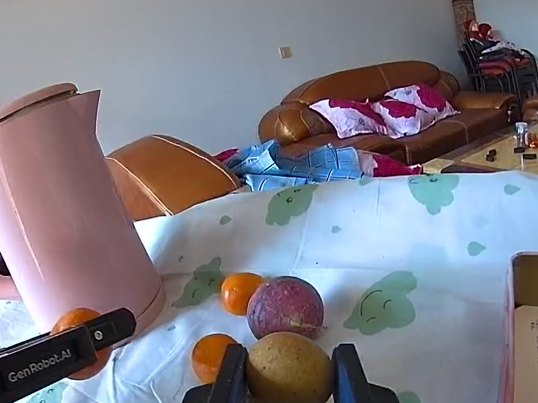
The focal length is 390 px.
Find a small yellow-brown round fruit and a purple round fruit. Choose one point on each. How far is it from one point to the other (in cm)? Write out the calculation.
Small yellow-brown round fruit: pixel (290, 377), depth ≈ 10.6 cm
Purple round fruit: pixel (283, 303), depth ≈ 24.8 cm
Offset in the image plane ≈ 0.5 cm
Depth offset = 24.8 - 10.6 = 14.2 cm
Distance = √(offset in the image plane² + depth offset²) = √(0.5² + 14.2²) = 14.2 cm
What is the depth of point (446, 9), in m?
3.437
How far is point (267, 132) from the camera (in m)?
2.606
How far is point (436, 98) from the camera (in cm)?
274.3
